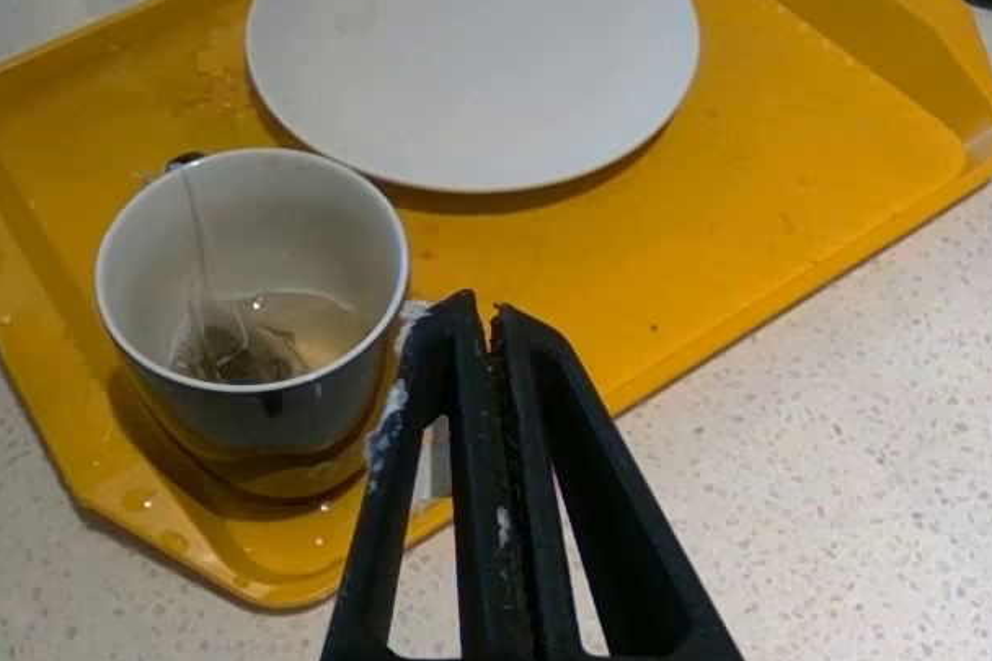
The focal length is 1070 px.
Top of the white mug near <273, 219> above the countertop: 95 millimetres
